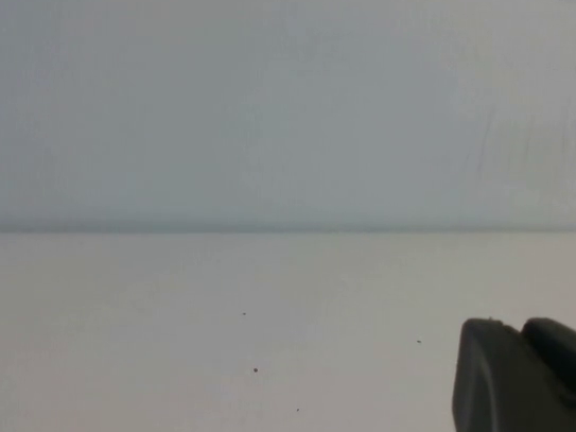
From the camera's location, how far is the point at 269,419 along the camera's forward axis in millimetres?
421

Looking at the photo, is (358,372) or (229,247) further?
(229,247)

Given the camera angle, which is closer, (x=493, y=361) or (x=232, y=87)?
(x=493, y=361)

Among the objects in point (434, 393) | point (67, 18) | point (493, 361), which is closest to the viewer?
point (493, 361)

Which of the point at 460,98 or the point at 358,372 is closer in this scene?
the point at 358,372

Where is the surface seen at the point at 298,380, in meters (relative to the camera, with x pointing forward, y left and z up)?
(0.465, -0.008, -0.120)

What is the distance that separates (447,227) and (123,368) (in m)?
0.450

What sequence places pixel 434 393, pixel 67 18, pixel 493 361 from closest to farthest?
pixel 493 361 → pixel 434 393 → pixel 67 18

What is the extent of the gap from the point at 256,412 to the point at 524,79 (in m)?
0.491

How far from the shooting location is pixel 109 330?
53.5cm

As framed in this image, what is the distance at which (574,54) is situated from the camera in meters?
0.710

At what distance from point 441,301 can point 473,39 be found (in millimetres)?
296

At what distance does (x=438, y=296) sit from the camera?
0.592m

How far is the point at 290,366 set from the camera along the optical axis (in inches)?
18.97

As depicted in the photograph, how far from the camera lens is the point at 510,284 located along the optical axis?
2.022ft

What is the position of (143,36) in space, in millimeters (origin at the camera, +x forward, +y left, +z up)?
(677, 152, 189)

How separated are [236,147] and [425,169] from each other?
0.222m

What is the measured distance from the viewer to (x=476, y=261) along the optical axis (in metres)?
0.672

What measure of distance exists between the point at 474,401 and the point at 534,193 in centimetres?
71.8

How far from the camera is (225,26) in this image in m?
0.679

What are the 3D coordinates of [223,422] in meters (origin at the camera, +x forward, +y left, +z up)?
(0.417, 0.042, -0.136)

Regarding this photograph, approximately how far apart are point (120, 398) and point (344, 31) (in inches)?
17.42

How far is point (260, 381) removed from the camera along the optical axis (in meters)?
0.463
